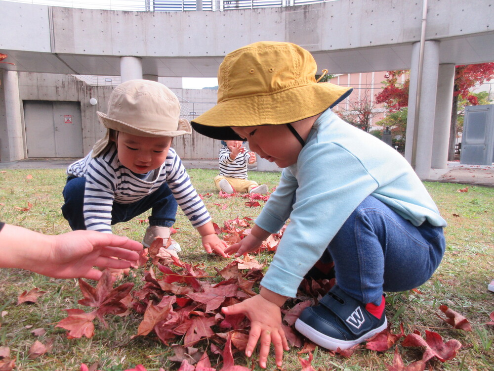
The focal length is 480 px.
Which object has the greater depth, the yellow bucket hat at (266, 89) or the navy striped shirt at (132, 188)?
the navy striped shirt
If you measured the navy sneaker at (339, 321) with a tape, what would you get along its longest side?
approx. 14.6 cm
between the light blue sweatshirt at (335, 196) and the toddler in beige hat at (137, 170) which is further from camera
the toddler in beige hat
